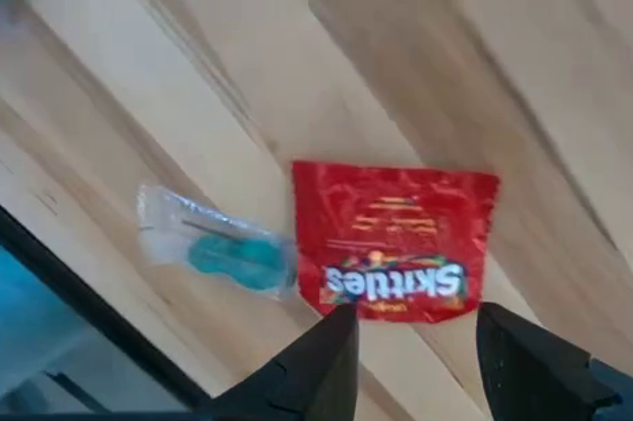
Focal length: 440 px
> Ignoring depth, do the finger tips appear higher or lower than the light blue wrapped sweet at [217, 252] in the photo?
lower
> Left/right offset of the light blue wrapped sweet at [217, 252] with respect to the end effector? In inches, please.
left by 3.5 inches
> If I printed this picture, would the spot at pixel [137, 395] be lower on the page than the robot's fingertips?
yes
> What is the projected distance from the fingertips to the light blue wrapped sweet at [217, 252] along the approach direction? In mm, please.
~97 millimetres
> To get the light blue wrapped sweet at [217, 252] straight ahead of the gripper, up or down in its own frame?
down
